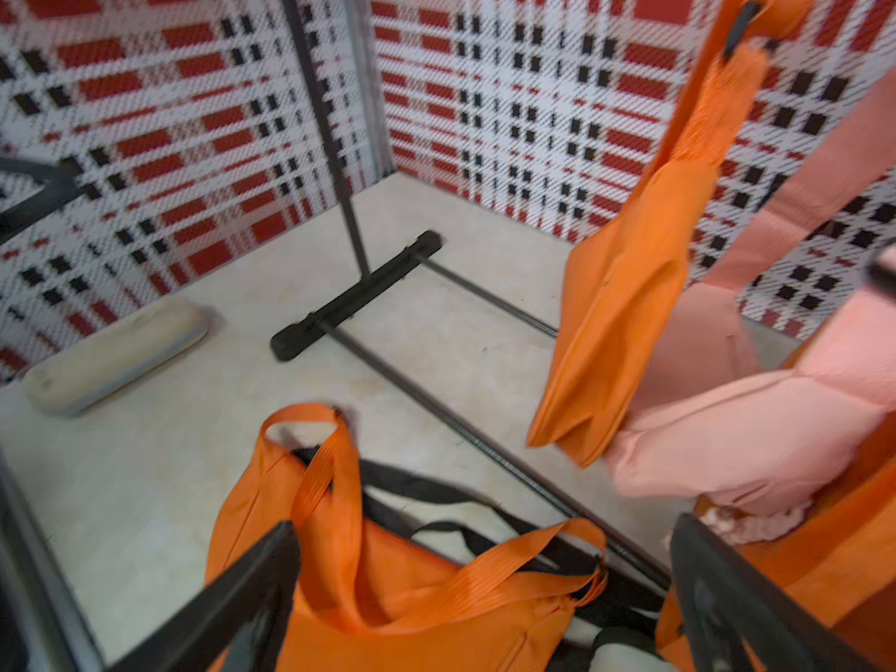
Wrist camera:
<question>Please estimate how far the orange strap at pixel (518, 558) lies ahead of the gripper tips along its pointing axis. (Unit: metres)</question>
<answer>approximately 0.148m</answer>
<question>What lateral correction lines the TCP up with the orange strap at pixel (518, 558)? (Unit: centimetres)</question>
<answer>3.4cm to the right</answer>
